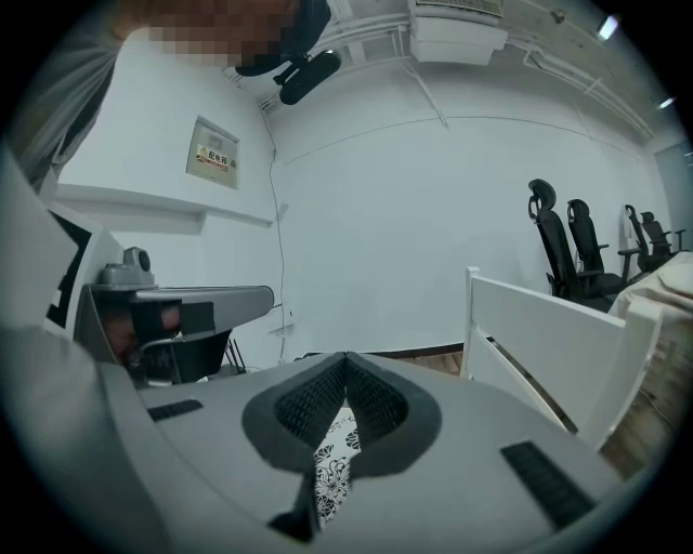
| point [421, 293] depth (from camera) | 1.21 metres |
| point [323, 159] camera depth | 1.31 metres |
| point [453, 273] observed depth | 1.12 metres |
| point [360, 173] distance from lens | 1.24 metres |
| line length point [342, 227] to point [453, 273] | 0.95 metres |
